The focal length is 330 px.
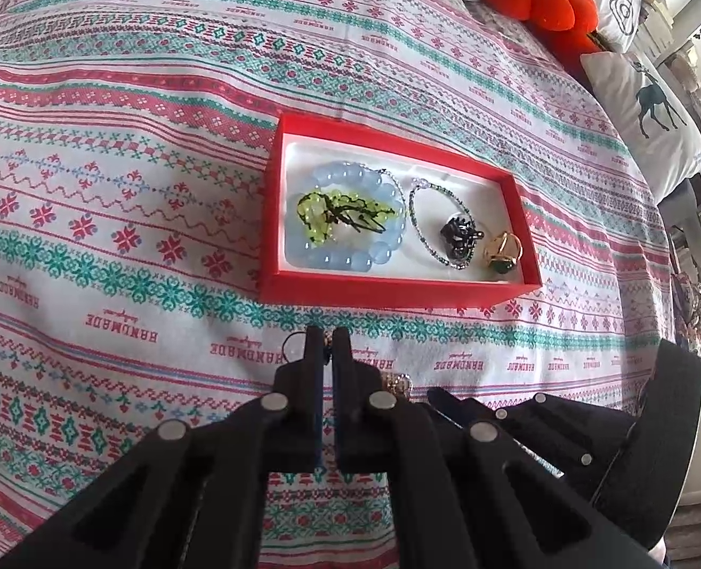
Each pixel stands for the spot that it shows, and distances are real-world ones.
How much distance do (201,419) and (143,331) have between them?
0.175 ft

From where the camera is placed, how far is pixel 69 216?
0.127m

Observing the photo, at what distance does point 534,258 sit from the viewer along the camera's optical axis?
0.199m

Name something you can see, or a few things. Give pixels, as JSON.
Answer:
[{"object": "yellow-green bead bracelet", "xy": [334, 213]}]

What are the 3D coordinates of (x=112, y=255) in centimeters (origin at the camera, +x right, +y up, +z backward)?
(-12.3, 1.3, -13.8)

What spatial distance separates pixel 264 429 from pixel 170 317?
109 mm

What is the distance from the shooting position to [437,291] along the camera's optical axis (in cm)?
17.0

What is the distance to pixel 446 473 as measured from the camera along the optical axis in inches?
2.27

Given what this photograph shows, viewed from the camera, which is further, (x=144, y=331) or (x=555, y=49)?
(x=555, y=49)

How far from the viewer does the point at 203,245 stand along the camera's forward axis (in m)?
0.167

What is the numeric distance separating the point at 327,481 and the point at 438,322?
123 mm

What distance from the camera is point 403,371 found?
0.653 ft

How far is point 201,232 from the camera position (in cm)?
16.7

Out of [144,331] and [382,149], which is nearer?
[144,331]

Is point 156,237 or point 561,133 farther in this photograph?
point 561,133

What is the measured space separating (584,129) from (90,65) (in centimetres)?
59.8

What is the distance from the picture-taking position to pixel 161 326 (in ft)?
0.482

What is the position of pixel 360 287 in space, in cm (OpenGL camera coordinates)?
(0.5, -0.2, -15.4)
